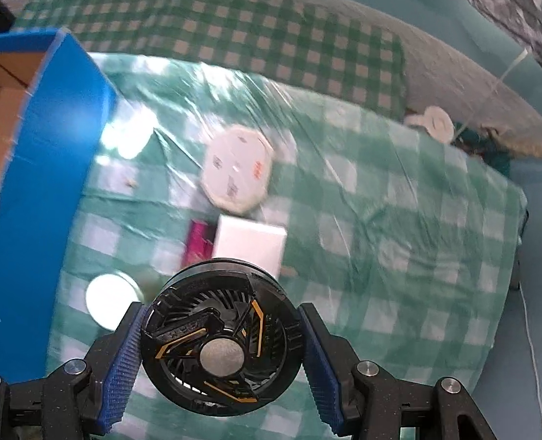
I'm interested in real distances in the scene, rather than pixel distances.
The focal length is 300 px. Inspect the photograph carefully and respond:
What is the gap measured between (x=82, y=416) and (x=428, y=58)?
3.223 ft

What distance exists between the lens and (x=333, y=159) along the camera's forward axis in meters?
0.262

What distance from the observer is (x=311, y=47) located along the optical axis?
2.094ft

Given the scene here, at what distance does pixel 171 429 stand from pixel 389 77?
2.592 feet

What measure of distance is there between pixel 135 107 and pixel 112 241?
4.95 inches

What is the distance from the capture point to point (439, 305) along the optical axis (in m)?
0.264

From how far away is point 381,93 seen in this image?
0.639m

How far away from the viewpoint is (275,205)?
0.253 metres

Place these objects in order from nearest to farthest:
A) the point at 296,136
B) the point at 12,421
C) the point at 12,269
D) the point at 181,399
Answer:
the point at 12,421 < the point at 181,399 < the point at 12,269 < the point at 296,136

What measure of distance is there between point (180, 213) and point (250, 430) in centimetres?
21.2

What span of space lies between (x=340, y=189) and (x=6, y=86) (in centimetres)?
38.7

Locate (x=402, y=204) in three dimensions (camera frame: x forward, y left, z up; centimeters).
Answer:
(26.7, -12.5, 1.5)

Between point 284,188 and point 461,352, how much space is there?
0.267 m

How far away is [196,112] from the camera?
25.1cm

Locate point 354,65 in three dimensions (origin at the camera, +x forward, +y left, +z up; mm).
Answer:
(643, -213, 371)

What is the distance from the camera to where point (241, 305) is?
10.2 cm

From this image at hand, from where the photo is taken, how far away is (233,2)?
2.000 ft

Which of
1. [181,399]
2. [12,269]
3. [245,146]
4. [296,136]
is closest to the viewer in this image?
[181,399]

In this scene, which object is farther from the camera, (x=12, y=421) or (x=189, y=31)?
(x=189, y=31)

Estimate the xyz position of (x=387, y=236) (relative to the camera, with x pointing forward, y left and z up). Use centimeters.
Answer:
(26.2, -10.8, -1.4)

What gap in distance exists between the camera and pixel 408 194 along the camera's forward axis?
0.268m

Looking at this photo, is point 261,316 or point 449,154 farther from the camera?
point 449,154
